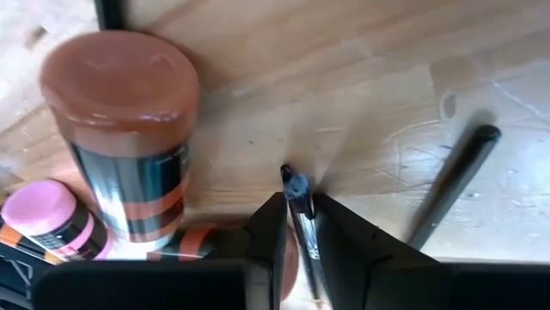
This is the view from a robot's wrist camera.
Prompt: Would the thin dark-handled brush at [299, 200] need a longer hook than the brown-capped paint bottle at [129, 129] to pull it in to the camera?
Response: yes

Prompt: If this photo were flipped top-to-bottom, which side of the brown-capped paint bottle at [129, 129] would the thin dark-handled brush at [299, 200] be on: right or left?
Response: right

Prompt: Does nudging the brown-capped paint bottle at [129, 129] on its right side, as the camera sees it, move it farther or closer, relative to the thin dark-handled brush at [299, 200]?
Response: farther

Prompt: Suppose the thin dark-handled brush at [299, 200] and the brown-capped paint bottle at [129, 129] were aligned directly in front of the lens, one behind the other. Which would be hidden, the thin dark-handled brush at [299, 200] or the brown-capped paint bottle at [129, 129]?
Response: the thin dark-handled brush

